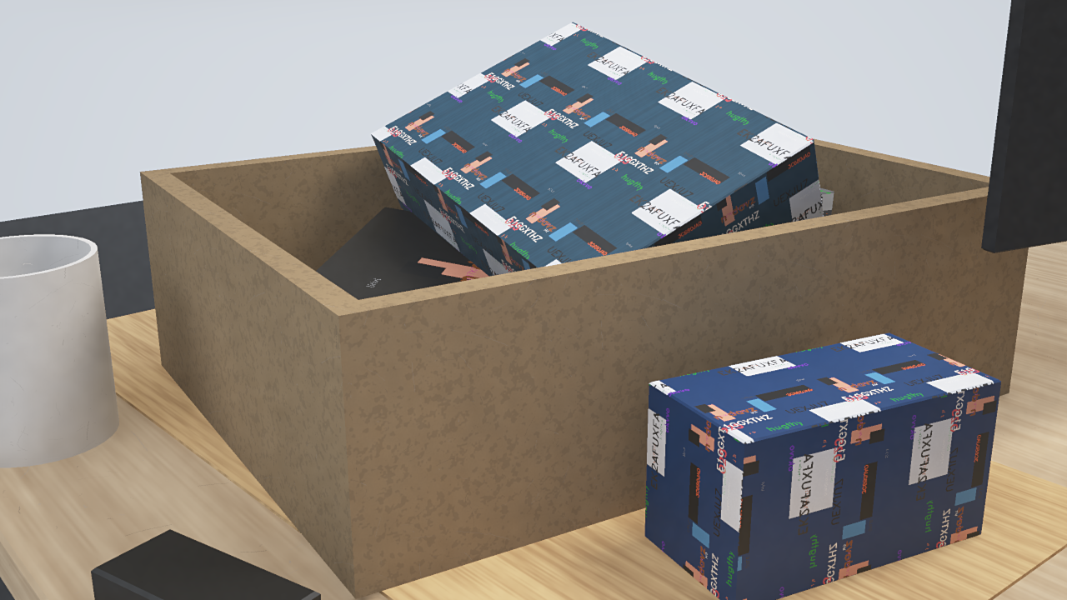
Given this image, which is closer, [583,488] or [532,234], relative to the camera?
[583,488]

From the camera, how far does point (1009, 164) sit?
0.526 metres

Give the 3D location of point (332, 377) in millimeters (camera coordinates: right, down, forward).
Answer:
(-77, 30, 444)

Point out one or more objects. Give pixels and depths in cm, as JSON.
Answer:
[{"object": "box", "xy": [817, 464], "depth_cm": 45.1}]

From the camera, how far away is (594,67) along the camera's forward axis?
687 millimetres

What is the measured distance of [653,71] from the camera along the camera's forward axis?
66.7 cm

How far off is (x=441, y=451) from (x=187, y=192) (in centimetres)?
24.3

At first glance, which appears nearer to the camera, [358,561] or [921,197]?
[358,561]

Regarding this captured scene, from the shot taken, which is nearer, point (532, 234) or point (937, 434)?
point (937, 434)

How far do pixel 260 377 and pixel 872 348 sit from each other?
277 millimetres

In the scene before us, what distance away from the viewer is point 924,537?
1.616ft

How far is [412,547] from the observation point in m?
0.472

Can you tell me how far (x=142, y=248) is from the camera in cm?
436.4

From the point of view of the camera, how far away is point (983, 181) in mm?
637

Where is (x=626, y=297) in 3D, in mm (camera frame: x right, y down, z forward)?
(40, -1, 496)

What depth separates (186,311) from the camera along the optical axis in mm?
630

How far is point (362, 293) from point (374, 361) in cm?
17.4

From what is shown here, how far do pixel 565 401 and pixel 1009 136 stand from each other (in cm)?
23.3
